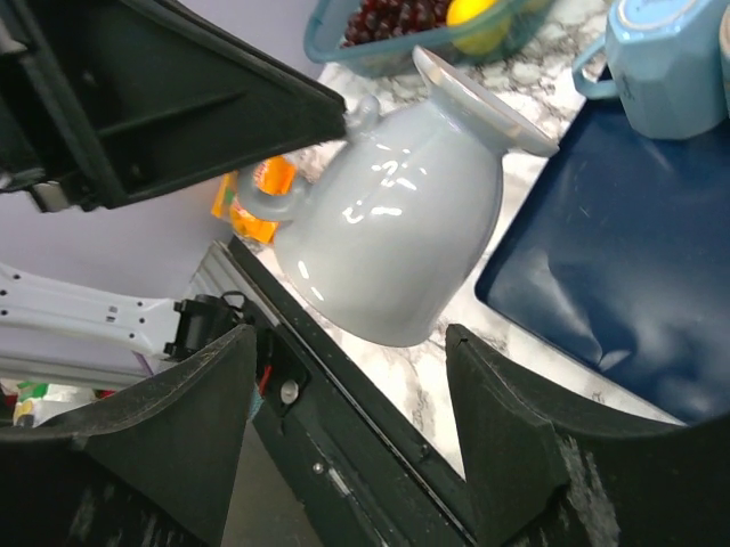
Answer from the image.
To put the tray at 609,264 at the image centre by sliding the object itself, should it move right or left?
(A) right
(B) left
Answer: B
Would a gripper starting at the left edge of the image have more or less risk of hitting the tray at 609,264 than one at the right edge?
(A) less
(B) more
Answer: A
